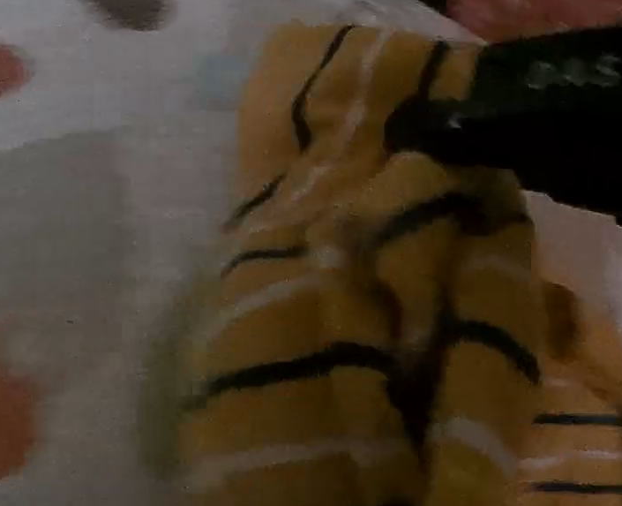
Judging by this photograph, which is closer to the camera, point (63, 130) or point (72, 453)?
point (72, 453)

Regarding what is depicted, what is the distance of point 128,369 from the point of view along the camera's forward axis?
0.195m

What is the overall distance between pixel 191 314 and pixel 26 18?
0.213 meters

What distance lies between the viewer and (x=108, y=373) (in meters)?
0.191

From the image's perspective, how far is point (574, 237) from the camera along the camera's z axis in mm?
424

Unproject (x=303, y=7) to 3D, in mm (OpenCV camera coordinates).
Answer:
(-15, -193, 398)

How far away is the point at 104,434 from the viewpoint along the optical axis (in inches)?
7.00

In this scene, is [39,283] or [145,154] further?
[145,154]

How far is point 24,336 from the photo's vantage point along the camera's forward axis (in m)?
0.182

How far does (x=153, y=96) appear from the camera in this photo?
0.276 meters

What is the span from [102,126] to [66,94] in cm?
3.0

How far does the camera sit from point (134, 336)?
0.668 feet

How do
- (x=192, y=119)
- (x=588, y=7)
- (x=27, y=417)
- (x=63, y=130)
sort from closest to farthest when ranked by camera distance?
(x=27, y=417), (x=63, y=130), (x=192, y=119), (x=588, y=7)

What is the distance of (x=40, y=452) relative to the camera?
0.536 feet

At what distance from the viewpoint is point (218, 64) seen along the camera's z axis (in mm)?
313

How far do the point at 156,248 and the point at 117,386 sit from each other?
0.209 feet

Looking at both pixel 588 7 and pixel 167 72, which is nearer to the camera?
pixel 167 72

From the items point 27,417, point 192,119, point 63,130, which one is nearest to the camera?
point 27,417

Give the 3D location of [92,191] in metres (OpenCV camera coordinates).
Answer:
(-0.098, -0.031, 0.230)

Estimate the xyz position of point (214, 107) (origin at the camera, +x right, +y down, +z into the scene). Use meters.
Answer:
(-0.055, -0.081, 0.291)

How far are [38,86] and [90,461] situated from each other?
0.186 metres

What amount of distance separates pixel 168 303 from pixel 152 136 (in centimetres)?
9.3

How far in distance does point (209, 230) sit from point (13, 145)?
105 mm
